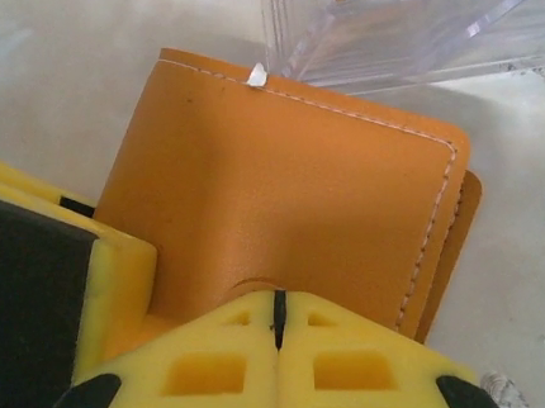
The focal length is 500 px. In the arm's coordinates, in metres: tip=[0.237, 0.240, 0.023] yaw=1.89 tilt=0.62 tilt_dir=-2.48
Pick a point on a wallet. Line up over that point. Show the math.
Wallet: at (282, 184)
Spot straight below the gripper: (301, 300)
Offset right in the picture ≈ -0.001 m
Offset up in the picture ≈ 0.026 m
Picture right, in the arm's axes = (cos(yaw), sin(yaw)) = (cos(1.89), sin(1.89)) = (-0.314, 0.949)
Picture up, in the arm's axes = (-sin(yaw), cos(yaw)) = (-0.949, -0.314)
Move = offset right × picture right + offset up × picture up = -0.001 × (-0.314, 0.949) + 0.026 × (-0.949, -0.314) = (-0.024, -0.009) m
New position = tip + move = (0.237, 0.240) + (-0.024, -0.009) = (0.213, 0.231) m
Distance to move = √((-0.024)² + (-0.009)²) = 0.026 m
Lined up before moving (within 0.02 m)? 0.026 ≥ 0.02, so no
